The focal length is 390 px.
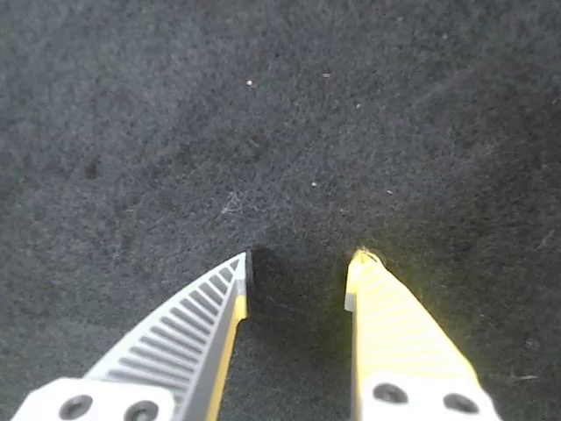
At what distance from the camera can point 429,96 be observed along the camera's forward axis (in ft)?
0.45

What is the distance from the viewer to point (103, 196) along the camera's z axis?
0.15m

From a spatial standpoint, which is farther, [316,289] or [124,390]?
[316,289]

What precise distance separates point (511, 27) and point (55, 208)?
0.583ft

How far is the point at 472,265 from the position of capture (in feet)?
0.49

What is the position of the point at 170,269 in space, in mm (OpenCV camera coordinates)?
(-44, 24, 160)

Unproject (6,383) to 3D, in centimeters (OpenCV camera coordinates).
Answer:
(-12.4, 7.8, 17.8)

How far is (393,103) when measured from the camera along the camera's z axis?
0.456 ft

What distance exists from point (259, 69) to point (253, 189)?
43 millimetres

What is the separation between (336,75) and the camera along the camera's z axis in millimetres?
138

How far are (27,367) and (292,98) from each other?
6.43 inches

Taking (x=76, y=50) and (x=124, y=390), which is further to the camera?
(x=76, y=50)

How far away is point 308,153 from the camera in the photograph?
0.476 ft

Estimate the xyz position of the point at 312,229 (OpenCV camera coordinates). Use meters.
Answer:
(0.013, 0.007, 0.152)

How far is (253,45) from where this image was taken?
0.14 m

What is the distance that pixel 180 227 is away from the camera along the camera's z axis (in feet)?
0.51

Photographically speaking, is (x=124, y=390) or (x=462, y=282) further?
(x=462, y=282)

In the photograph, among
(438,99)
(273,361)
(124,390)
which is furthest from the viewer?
(273,361)

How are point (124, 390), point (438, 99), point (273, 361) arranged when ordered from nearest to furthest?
point (124, 390) < point (438, 99) < point (273, 361)

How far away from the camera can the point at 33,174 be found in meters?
0.16

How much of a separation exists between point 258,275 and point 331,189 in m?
0.04

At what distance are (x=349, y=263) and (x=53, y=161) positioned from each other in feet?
0.40

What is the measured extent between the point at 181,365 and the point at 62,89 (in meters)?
0.12
